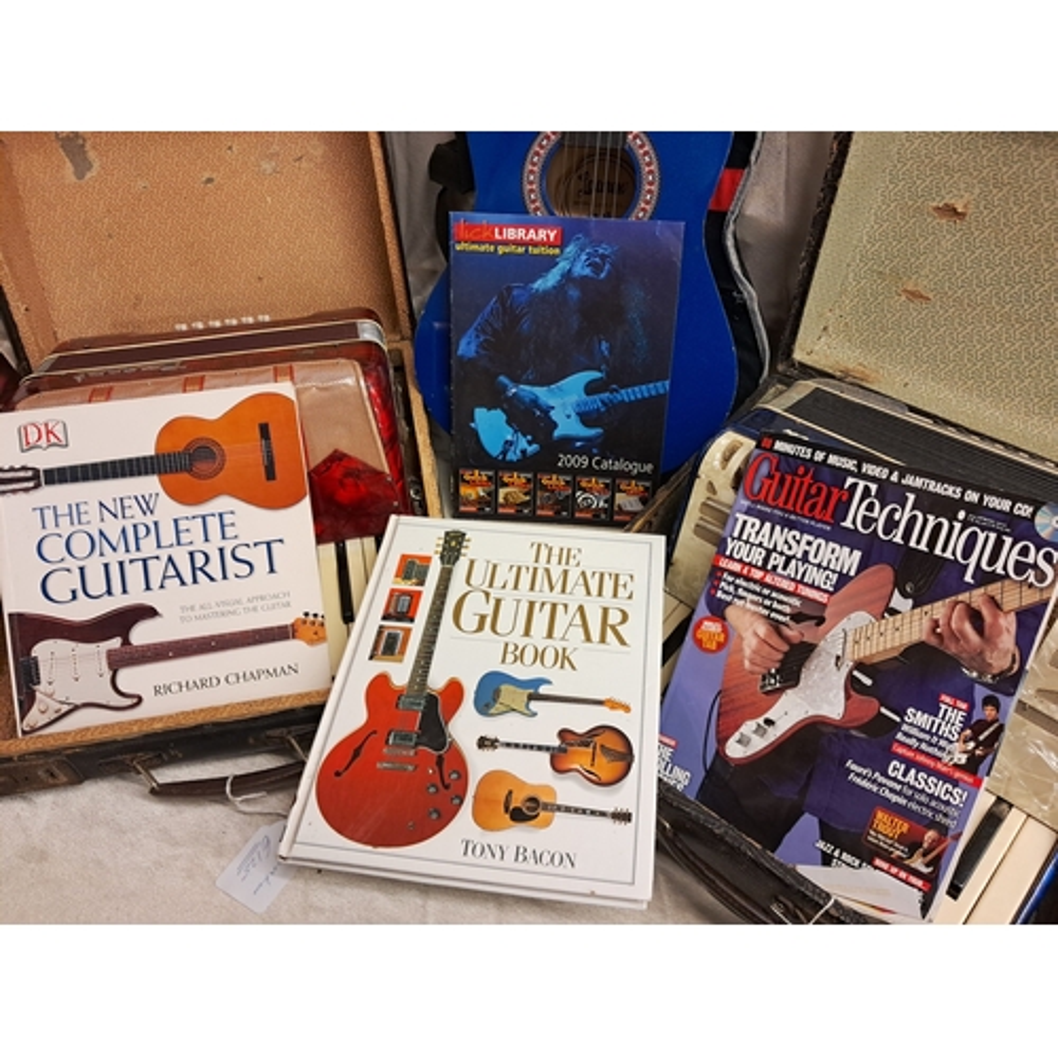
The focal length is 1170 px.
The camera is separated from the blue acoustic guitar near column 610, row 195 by 42.2 in.
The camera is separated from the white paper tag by 36.3 in.
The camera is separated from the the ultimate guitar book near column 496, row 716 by 35.4 in.
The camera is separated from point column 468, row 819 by 33.7 in.
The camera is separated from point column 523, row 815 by 33.7 in.
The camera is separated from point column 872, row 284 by 40.4 in.
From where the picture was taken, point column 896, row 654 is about 34.7 in away.
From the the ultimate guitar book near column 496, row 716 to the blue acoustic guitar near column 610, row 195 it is 19.4 in.
